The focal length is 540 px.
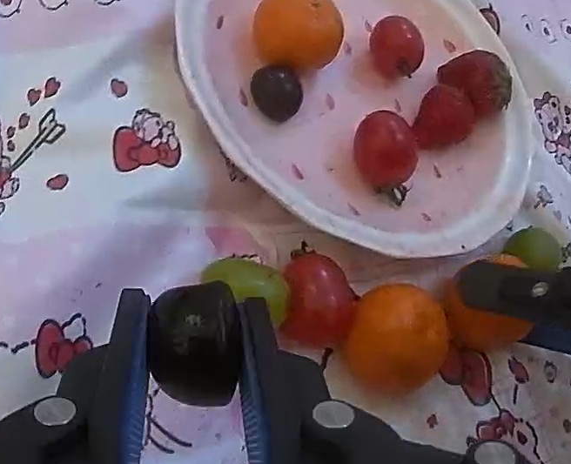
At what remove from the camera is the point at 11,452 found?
62mm

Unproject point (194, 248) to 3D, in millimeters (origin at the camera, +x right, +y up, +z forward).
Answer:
(-34, -6, 201)

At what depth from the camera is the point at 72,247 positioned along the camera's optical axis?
0.17 metres

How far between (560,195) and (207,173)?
0.20 meters

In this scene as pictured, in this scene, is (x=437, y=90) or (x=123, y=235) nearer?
(x=123, y=235)

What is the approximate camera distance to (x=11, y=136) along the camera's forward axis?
0.19m

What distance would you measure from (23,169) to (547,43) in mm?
326

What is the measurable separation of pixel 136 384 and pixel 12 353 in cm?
9.0

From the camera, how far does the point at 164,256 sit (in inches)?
7.57

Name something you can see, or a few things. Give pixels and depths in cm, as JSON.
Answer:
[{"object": "plate", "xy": [201, 88], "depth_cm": 20.4}, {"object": "grape", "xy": [194, 345], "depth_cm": 10.3}]

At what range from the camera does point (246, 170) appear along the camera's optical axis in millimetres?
196

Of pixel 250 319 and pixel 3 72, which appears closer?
pixel 250 319

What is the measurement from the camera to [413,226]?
0.24 m

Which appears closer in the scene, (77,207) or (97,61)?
(77,207)

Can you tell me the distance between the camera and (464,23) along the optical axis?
29.4 cm

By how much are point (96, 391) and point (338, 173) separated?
0.18 meters

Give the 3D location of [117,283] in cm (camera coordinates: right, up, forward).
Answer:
(-5.7, -1.8, 17.9)

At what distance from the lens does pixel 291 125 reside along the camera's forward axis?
24.4cm
